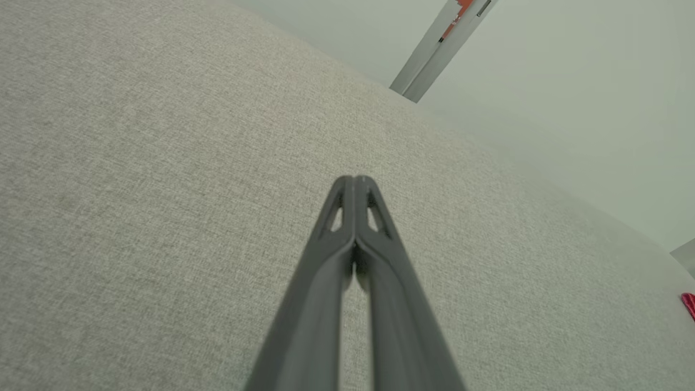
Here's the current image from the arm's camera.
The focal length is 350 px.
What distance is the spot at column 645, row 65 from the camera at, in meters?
I'd estimate 0.684 meters.

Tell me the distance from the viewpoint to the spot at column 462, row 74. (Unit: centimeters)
Approximately 72.8 centimeters.

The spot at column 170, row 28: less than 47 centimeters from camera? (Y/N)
Y

